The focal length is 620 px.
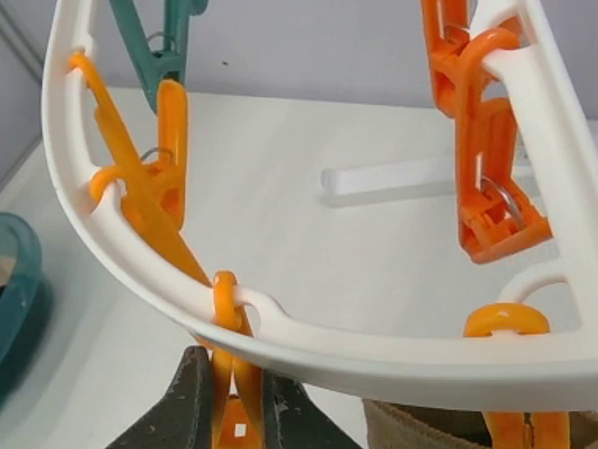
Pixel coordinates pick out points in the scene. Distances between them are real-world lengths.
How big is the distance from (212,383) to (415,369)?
0.039 meters

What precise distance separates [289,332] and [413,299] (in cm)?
40.4

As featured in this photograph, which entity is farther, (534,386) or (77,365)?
(77,365)

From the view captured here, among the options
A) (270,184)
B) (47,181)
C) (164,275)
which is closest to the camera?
(164,275)

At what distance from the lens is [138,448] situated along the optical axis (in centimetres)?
8.4

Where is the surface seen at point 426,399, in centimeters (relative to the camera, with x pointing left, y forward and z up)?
(-2.3, 11.0, -3.1)

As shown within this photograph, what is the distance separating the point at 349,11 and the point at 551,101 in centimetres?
52.3

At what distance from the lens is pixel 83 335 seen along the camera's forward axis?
23.13 inches

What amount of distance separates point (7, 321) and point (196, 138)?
308mm

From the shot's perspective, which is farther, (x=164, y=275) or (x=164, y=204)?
(x=164, y=204)

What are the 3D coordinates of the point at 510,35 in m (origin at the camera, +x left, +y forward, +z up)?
(-0.041, 0.125, 0.036)

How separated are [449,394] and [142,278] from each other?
6.5cm

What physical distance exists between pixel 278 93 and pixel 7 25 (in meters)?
0.410

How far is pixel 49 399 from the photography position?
0.551 meters

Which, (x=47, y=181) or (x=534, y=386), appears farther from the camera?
(x=47, y=181)

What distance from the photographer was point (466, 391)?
0.105m

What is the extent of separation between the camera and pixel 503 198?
161 mm

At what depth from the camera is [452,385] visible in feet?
0.341

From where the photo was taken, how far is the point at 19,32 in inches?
34.08

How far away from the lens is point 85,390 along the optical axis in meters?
0.545

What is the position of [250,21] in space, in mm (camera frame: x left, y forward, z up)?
(53, 672, 215)

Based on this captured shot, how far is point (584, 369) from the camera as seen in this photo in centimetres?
9.9

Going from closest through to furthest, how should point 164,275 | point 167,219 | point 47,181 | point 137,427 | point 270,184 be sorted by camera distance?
point 137,427 < point 164,275 < point 167,219 < point 270,184 < point 47,181
